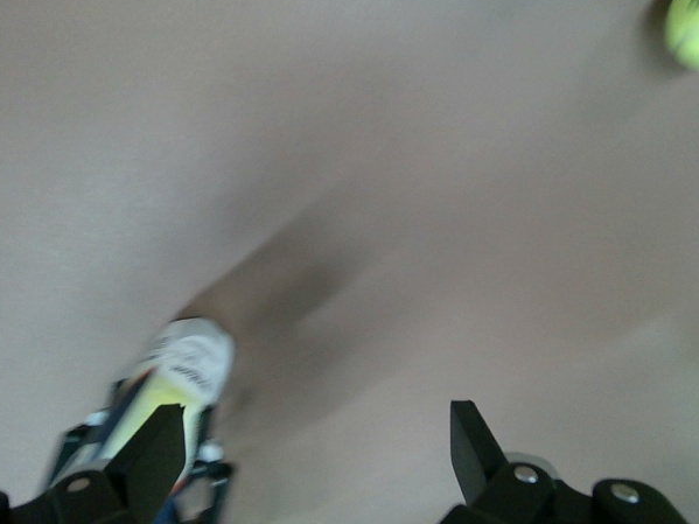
the yellow tennis ball target offset from fingertips: Right 23 cm, up 18 cm, forward 14 cm
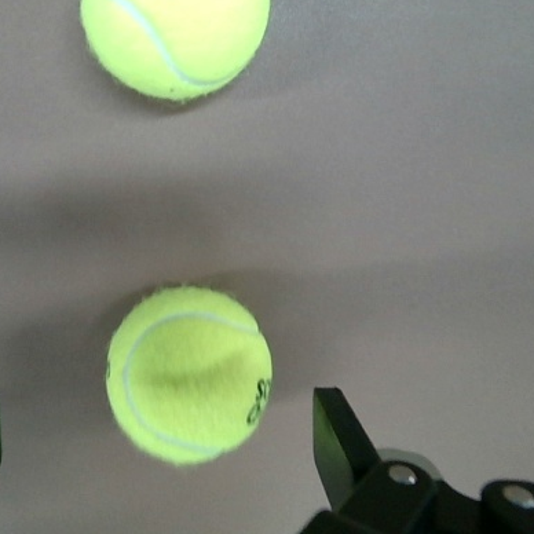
the tennis ball at <190, 358> target offset from fingertips: Right 1 cm, up 0 cm, forward 3 cm
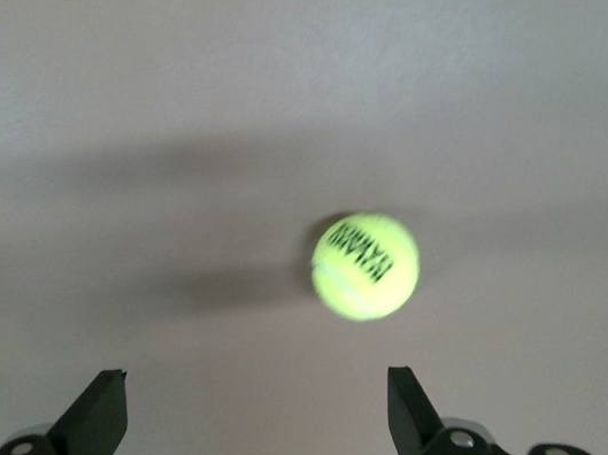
the tennis ball target offset from fingertips: Right 6 cm, up 3 cm, forward 10 cm
